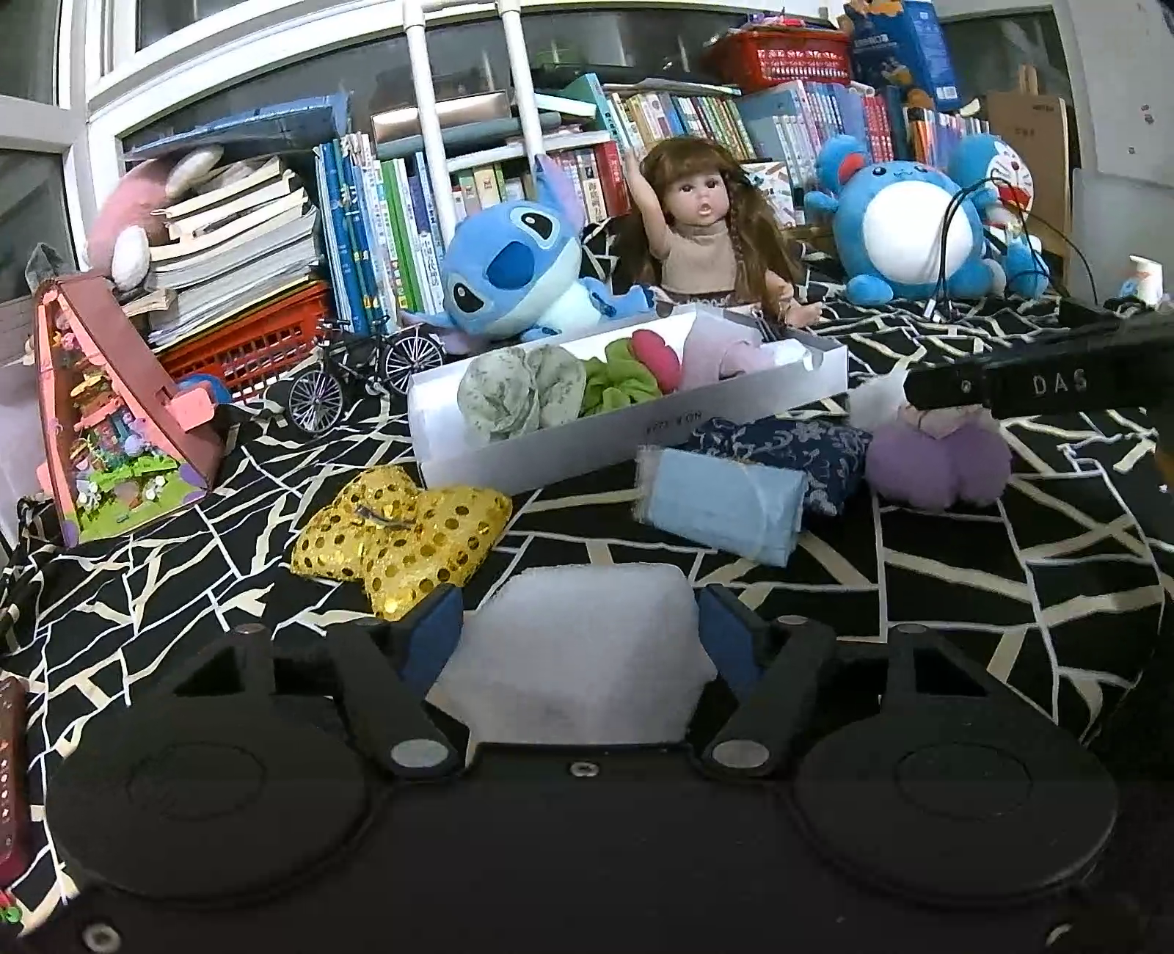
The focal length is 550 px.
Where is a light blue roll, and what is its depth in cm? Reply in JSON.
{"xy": [720, 500], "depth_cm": 23.9}
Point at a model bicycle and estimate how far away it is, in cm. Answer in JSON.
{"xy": [360, 366], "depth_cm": 53.2}
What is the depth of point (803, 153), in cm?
64.8
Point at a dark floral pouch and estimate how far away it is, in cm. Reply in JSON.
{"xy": [793, 448], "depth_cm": 25.1}
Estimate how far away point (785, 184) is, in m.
0.653
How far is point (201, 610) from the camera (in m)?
0.255
